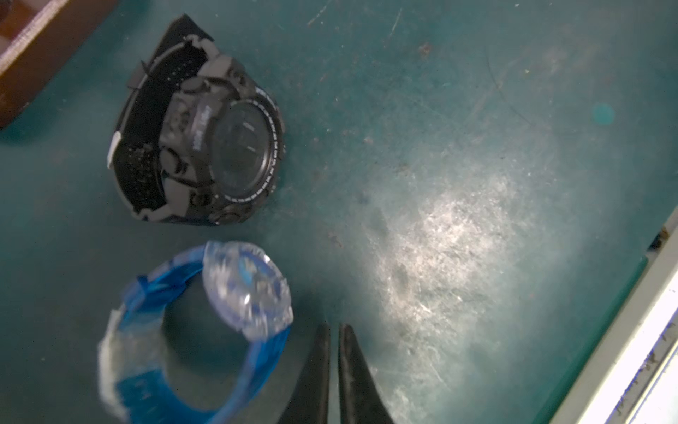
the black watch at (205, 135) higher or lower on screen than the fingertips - higher
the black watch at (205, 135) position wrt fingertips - 4.0 cm to the left / 7.3 cm up / 1.3 cm forward
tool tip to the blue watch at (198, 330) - 6.9 cm
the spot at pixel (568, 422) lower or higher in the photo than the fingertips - lower
